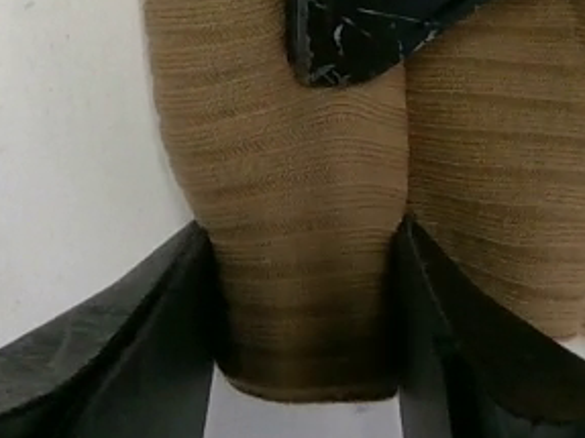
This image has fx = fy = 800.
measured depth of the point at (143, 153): 0.15 metres
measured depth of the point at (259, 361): 0.14 metres
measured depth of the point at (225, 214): 0.13 metres
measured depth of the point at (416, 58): 0.13 metres
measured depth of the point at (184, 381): 0.12 metres
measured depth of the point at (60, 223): 0.16 metres
